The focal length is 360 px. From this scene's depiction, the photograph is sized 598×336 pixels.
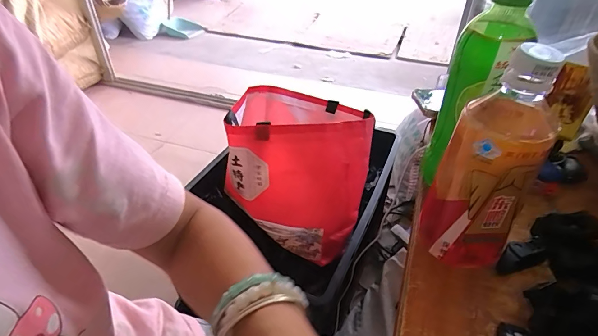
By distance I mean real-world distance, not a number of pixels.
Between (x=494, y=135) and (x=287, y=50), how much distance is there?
7.652 feet

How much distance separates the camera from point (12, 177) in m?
0.187

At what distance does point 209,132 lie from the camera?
1.840m

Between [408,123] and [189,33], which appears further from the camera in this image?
[189,33]

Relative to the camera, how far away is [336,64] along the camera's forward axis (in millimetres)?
2251

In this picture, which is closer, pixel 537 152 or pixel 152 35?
pixel 537 152

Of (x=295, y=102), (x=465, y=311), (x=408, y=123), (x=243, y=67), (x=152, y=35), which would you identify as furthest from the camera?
(x=152, y=35)

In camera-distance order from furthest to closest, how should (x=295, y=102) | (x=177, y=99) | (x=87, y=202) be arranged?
(x=177, y=99), (x=295, y=102), (x=87, y=202)

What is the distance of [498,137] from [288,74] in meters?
2.008

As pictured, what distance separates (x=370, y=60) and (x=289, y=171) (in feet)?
5.788

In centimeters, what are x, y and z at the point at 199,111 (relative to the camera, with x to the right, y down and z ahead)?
(-50.6, -28.8, 183.7)

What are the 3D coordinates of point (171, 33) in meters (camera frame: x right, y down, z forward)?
(-0.909, -0.963, 2.574)

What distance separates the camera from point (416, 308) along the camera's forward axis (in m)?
0.295

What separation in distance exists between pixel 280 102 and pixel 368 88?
1.272 m

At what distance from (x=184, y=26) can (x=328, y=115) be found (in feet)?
7.210

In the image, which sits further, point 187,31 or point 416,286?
point 187,31

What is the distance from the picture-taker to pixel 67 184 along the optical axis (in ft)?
0.682

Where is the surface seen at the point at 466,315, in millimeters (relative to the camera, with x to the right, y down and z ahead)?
(135, 119, 291)

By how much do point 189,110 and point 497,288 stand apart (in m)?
1.754

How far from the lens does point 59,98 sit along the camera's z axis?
0.675 ft

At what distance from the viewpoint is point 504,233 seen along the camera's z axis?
11.51 inches

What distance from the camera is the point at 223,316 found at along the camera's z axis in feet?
0.668

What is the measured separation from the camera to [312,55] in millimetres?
2343
